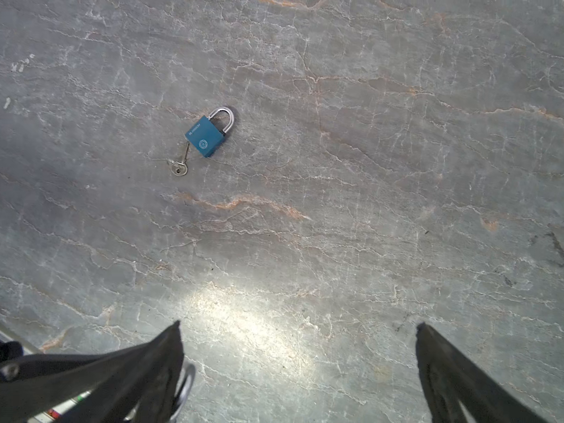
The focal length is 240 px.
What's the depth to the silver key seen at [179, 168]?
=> ~0.315 meters
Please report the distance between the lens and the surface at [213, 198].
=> ~0.309 meters
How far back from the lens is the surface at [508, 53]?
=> ~0.277 meters
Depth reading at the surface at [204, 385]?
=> ~0.301 meters
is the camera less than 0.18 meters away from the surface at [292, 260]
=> No
